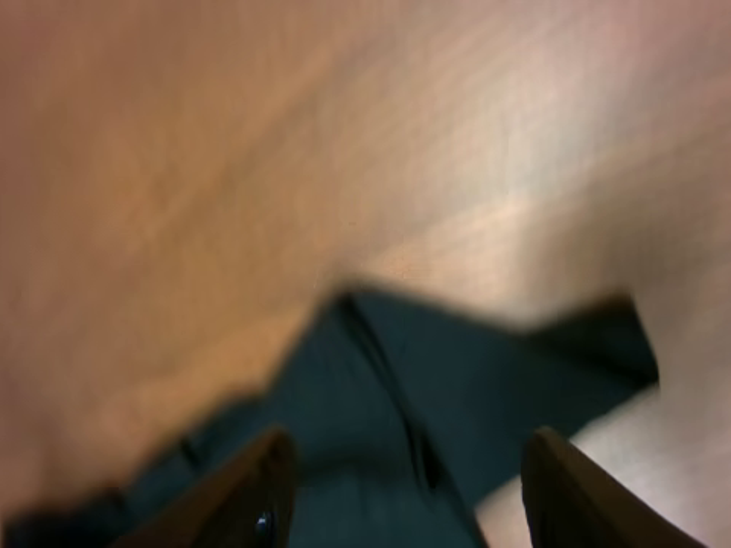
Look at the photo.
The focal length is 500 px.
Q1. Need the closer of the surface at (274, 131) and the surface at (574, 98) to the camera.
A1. The surface at (574, 98).

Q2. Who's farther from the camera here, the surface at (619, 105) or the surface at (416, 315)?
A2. The surface at (416, 315).

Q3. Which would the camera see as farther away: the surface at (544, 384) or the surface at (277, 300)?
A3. The surface at (277, 300).

